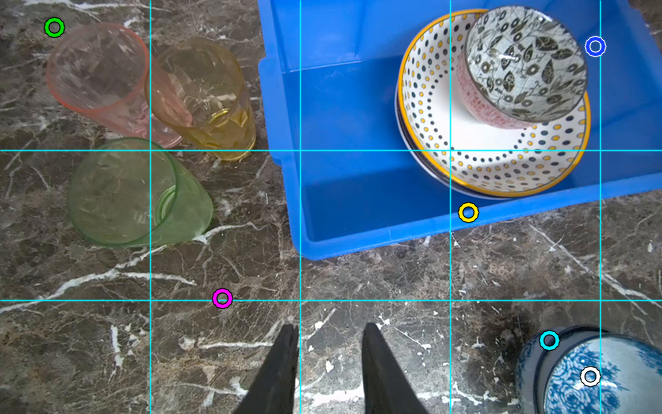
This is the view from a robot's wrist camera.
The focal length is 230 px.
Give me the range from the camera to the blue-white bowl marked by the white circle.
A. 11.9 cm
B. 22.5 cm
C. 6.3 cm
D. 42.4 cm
B
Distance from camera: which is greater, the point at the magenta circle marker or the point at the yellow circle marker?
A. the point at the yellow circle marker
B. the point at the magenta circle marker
B
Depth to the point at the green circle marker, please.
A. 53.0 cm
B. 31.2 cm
B
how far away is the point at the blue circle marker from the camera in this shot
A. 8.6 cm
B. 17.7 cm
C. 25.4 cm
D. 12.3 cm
C
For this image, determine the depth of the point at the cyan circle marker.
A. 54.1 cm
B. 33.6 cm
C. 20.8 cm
C
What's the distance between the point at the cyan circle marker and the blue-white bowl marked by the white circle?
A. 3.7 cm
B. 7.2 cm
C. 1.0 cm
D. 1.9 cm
B
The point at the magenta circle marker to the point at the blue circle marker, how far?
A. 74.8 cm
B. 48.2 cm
B
